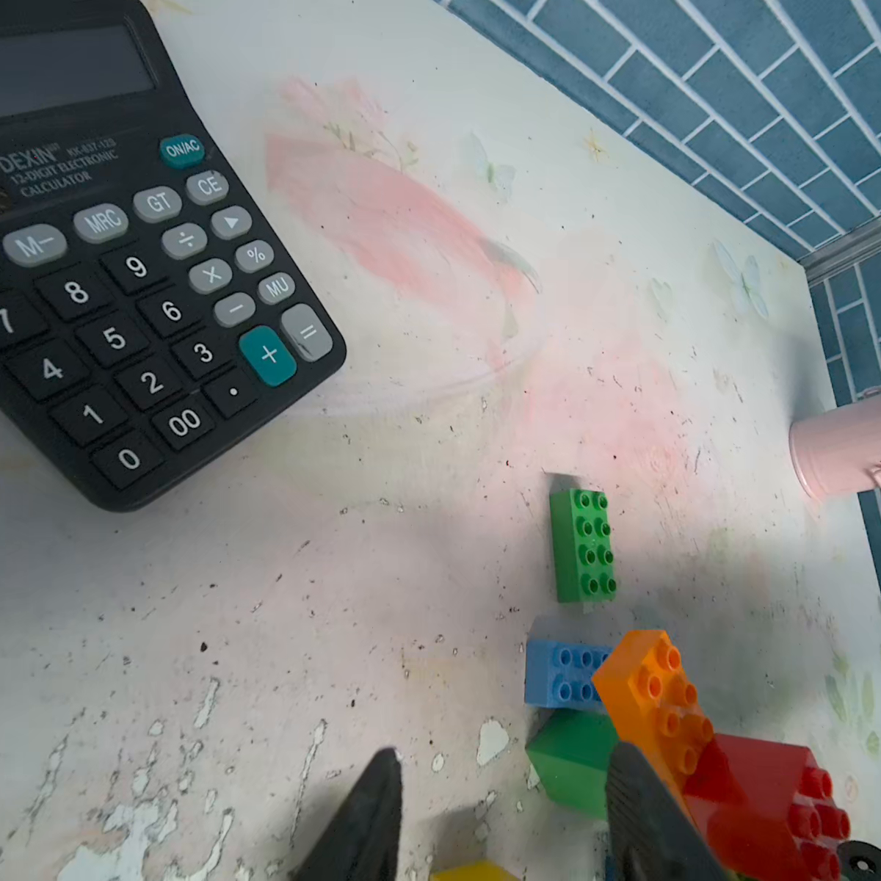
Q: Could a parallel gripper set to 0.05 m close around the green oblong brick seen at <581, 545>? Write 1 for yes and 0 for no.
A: 1
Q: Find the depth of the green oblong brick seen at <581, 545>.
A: 29.7 cm
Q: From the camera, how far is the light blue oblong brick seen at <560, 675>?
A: 26.6 cm
